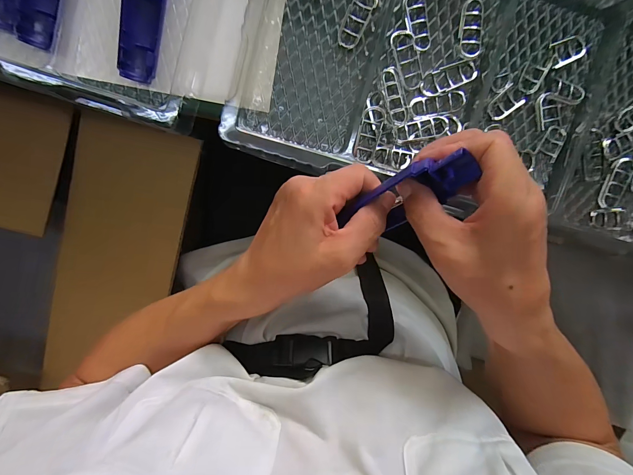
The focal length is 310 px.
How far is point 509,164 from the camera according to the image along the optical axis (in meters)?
0.18

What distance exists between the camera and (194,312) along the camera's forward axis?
0.27 m

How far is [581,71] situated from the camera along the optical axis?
300mm

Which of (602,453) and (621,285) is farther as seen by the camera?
(621,285)

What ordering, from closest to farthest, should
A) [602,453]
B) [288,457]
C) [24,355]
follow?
[288,457] → [602,453] → [24,355]

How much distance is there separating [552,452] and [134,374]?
38.3 centimetres

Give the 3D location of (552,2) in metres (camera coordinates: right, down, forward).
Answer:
(0.224, -0.223, 0.291)

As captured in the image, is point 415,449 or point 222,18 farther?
point 222,18

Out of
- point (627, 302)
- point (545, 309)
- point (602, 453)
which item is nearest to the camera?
point (545, 309)

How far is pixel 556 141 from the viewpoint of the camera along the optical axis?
0.31m

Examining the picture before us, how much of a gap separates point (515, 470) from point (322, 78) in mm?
338

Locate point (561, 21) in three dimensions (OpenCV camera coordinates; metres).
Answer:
(0.234, -0.207, 0.293)

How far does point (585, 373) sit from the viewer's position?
0.28 metres

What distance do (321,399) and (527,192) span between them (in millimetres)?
204

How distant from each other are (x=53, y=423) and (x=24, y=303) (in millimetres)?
573

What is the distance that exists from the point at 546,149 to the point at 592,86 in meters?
0.07

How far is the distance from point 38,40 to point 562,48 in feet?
1.58

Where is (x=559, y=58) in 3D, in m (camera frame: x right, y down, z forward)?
(0.234, -0.173, 0.297)

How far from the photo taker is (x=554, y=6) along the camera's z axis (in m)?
0.29

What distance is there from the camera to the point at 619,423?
0.66 m

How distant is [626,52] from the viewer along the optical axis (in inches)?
11.84

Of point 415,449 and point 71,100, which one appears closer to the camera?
point 415,449

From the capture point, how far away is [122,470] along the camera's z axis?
187 millimetres
